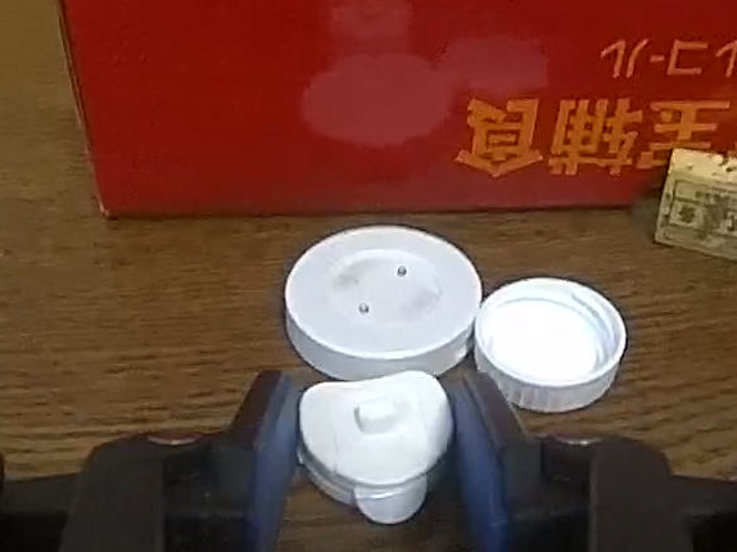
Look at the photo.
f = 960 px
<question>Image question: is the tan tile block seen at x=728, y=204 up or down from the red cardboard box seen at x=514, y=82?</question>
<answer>down</answer>
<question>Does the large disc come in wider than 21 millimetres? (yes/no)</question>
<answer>yes</answer>
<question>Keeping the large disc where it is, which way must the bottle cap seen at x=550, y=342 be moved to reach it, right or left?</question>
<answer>left</answer>
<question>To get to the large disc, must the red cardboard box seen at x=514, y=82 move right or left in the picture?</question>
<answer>left</answer>
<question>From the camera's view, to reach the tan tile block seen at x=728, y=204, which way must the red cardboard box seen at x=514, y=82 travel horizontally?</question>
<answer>right</answer>
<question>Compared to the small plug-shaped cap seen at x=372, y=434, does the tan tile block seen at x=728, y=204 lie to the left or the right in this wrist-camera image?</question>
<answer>right</answer>
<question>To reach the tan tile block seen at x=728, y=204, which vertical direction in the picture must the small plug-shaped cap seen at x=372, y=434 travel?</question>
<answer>up</answer>
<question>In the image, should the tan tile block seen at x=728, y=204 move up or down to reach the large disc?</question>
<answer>down</answer>
